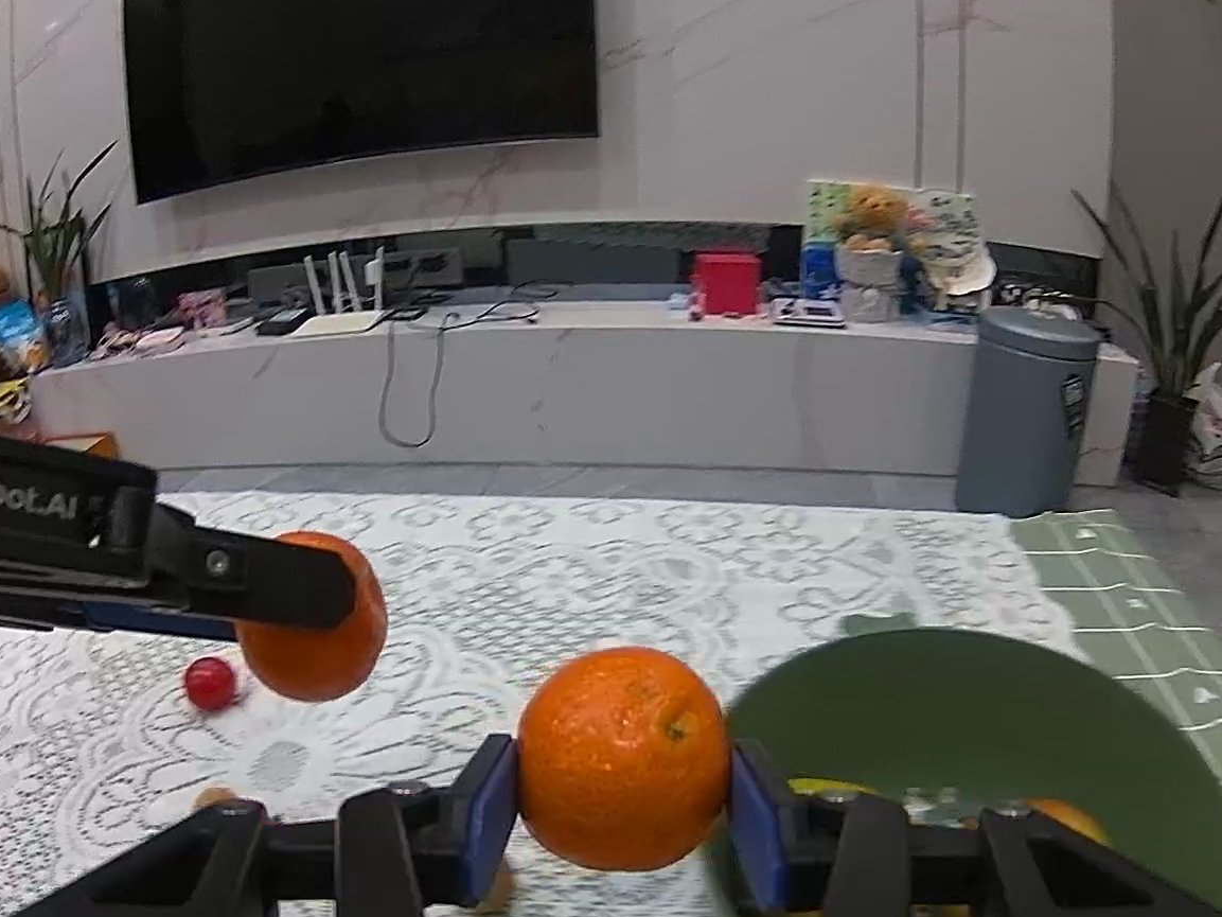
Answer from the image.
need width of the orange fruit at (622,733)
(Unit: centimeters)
4 cm

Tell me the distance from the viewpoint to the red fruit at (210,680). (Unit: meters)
0.39 m

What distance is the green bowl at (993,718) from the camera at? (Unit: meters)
0.31 m

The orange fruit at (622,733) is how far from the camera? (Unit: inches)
5 in

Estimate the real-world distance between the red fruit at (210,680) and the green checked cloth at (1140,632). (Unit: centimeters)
57 cm

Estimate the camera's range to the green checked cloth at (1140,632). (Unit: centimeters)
44 cm

